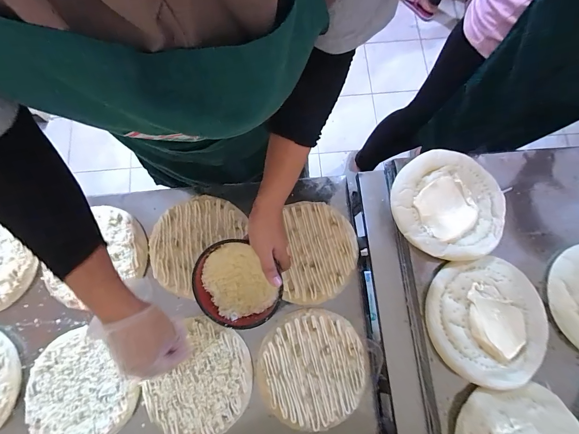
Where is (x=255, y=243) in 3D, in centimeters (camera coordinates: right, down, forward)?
(-4.9, 3.9, 41.8)

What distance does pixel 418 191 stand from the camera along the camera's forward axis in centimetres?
51.8

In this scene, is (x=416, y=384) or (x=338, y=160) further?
(x=338, y=160)

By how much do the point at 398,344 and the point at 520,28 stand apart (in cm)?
61.5

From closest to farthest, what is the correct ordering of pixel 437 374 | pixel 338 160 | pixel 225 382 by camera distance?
pixel 437 374, pixel 225 382, pixel 338 160

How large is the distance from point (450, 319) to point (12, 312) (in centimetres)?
80.3

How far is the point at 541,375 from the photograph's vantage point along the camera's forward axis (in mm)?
478

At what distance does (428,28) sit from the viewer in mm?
1565

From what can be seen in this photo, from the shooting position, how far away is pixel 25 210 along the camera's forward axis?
0.319 meters

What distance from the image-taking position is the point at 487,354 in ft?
1.496

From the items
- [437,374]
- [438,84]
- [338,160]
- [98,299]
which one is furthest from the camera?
[338,160]

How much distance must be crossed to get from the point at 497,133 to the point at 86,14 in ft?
2.769

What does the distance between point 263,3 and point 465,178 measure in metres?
0.492

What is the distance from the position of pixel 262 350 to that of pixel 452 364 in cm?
31.8

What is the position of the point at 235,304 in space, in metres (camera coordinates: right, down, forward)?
(-0.093, 0.150, 0.496)

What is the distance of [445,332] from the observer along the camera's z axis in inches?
18.57

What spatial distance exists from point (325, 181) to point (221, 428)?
49.9 centimetres

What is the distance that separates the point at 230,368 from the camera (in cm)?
52.1

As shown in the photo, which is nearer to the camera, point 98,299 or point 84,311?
point 98,299

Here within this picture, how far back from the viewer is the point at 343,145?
58.97 inches

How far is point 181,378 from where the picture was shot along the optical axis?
522 mm

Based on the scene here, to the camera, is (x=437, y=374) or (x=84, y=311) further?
(x=84, y=311)

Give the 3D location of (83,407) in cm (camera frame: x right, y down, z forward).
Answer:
(-36.6, 33.8, 51.4)
